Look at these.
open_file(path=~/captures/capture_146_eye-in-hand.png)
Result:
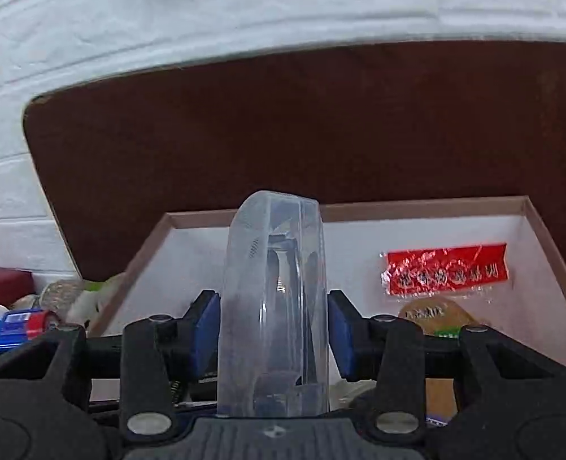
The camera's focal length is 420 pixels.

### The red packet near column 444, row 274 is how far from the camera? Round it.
About 0.33 m.

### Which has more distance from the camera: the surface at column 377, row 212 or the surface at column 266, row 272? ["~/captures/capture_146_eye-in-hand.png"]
The surface at column 377, row 212.

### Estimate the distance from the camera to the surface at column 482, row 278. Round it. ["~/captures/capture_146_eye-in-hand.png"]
About 0.32 m.

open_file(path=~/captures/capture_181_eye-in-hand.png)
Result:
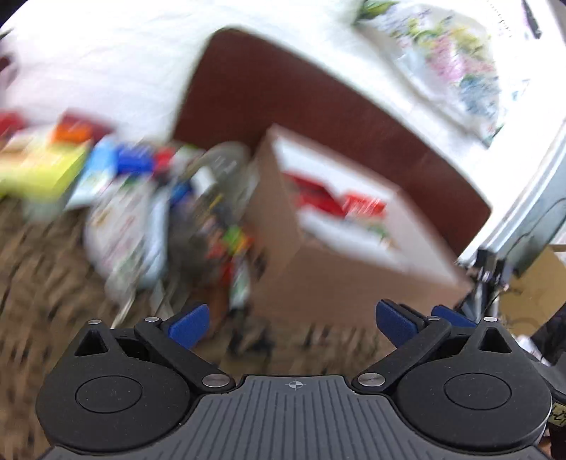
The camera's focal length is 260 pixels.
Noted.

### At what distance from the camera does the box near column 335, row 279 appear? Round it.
About 0.24 m.

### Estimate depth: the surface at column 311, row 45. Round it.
About 0.33 m.

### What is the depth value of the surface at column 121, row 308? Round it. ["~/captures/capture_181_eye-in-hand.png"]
About 0.19 m.

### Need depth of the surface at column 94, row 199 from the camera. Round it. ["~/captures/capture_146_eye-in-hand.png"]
About 0.38 m.

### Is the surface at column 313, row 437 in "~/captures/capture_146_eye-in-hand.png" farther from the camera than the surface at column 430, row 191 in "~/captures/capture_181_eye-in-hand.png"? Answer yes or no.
No.

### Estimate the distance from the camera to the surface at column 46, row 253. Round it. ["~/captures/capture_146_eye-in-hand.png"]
About 0.45 m.

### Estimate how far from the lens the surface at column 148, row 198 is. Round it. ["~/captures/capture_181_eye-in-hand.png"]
About 0.23 m.

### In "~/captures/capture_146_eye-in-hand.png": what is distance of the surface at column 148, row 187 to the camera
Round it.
About 0.36 m.

